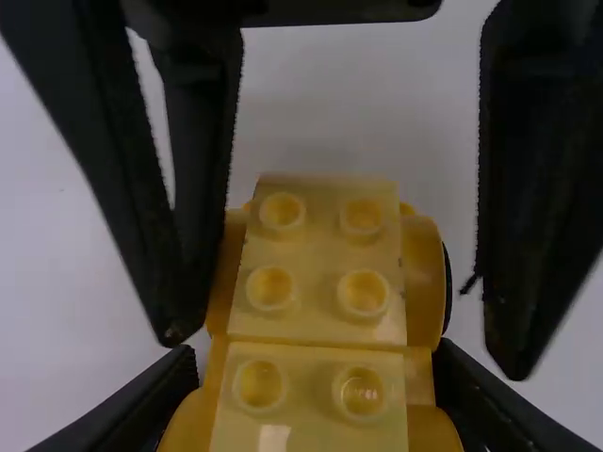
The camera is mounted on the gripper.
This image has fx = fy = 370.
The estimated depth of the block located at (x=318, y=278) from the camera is 7.2 centimeters.
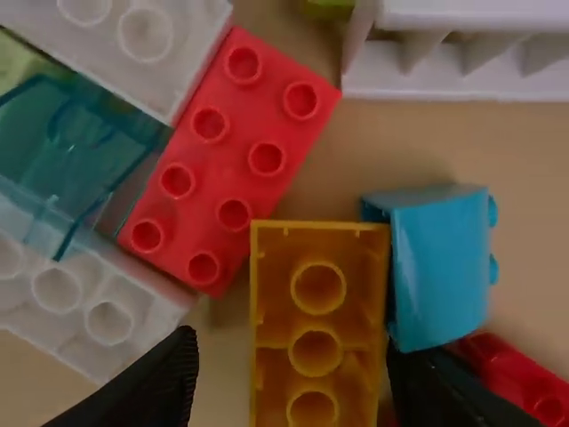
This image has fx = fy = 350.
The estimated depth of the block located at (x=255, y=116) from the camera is 8.5 centimeters.
